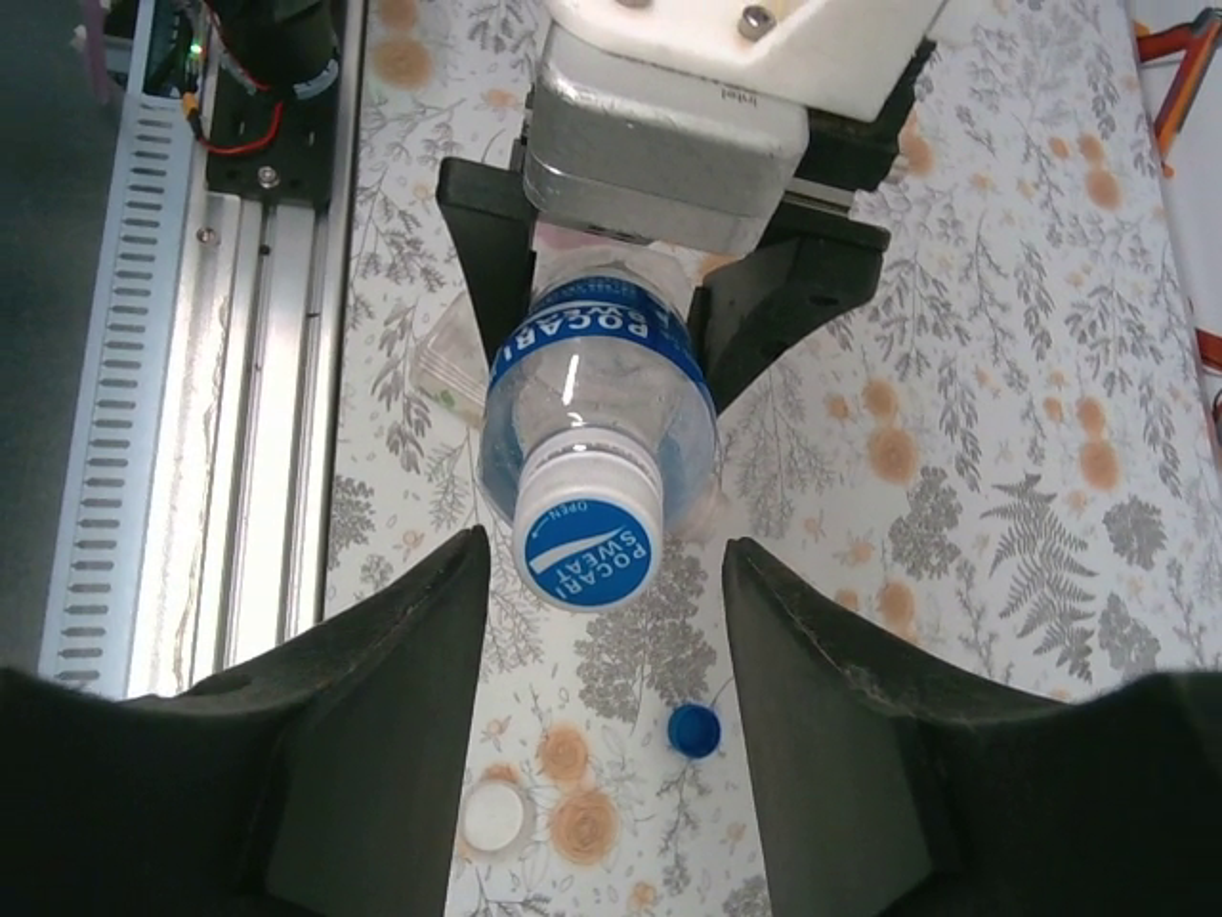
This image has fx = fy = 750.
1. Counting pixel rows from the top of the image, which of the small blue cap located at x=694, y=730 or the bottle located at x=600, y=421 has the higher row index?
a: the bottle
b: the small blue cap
b
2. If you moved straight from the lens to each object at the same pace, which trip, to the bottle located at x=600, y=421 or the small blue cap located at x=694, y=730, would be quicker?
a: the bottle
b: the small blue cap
a
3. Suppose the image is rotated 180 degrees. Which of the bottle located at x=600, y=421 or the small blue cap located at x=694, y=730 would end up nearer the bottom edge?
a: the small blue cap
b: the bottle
b
